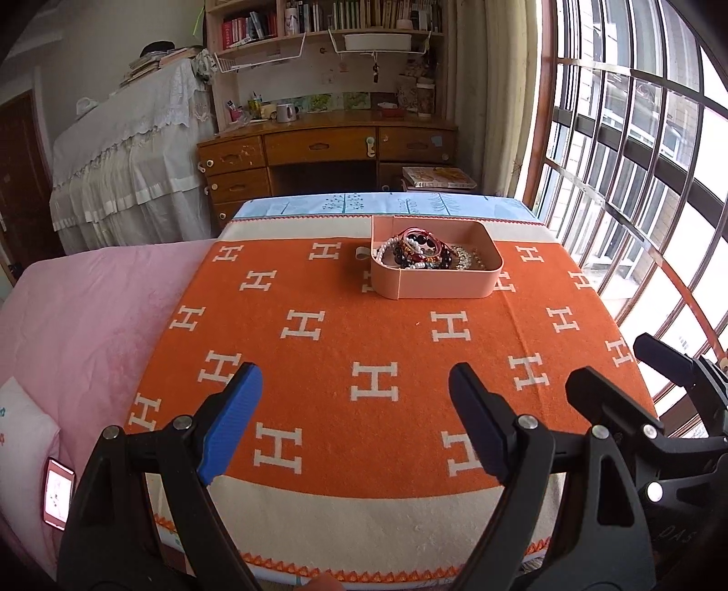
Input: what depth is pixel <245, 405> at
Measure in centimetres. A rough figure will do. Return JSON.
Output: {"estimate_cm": 9}
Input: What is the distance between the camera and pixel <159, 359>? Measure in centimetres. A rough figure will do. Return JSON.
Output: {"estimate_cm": 28}
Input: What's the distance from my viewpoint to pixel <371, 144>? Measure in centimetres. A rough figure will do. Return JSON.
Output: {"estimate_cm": 107}
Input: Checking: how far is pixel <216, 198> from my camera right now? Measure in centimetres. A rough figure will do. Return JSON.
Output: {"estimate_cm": 123}
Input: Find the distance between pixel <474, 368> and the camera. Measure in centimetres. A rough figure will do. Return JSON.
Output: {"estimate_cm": 27}
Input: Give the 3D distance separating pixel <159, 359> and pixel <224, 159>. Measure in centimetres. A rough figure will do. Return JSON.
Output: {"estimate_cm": 112}
